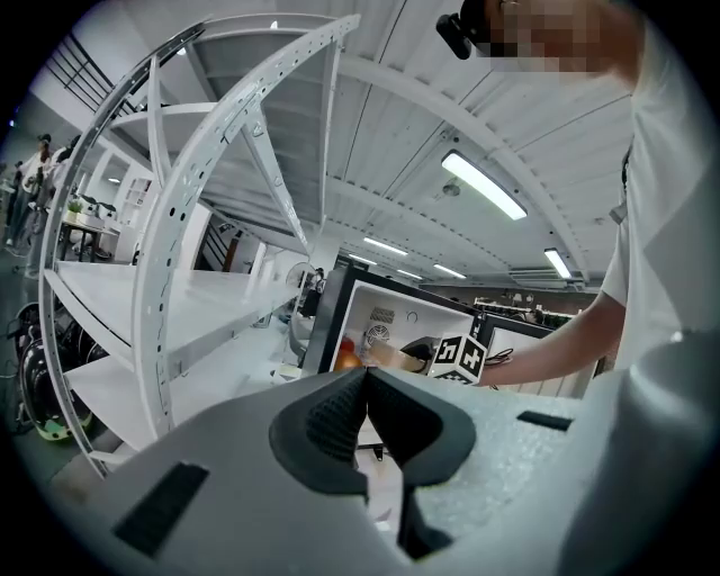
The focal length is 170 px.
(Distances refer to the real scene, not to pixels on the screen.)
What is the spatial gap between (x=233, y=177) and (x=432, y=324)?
82.7 centimetres

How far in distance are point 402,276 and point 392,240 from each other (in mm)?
1167

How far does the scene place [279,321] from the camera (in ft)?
5.693

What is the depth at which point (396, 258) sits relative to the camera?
15.374ft

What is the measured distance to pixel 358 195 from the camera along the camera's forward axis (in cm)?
275.1

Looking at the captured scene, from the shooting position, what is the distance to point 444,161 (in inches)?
48.81

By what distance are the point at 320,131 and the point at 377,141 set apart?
1448mm

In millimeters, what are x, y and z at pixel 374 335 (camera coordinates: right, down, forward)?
(42, 176, 568)

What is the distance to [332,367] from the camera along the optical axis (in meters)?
0.328

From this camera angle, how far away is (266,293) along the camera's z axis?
991mm

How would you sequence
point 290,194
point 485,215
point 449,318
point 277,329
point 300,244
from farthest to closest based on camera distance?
point 485,215, point 277,329, point 290,194, point 300,244, point 449,318

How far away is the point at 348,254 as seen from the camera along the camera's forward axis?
5.145m

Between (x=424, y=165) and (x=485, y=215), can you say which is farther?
(x=485, y=215)

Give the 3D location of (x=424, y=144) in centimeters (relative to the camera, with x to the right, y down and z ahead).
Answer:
(67.4, -150.9, 145.5)

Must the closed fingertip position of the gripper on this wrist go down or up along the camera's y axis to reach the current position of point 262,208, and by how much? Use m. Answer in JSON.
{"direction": "up", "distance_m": 0.392}

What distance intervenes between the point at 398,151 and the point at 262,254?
6.704ft

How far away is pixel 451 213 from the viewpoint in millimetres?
2559

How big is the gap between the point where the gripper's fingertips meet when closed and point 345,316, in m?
0.225

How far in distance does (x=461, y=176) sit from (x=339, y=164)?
1.736 meters

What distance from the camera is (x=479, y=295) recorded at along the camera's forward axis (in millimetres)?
4309

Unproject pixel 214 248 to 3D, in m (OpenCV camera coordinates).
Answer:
(-3.869, -0.966, 3.583)

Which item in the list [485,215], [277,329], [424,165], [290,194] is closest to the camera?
[290,194]

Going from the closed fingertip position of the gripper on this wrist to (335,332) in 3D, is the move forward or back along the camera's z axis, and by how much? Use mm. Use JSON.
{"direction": "forward", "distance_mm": 215}

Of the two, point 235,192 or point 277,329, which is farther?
point 277,329

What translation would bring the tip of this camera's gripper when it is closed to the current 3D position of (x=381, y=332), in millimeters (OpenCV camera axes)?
(62, 114, 468)

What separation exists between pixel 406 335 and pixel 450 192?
1699 millimetres

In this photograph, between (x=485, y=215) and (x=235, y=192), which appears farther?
(x=485, y=215)
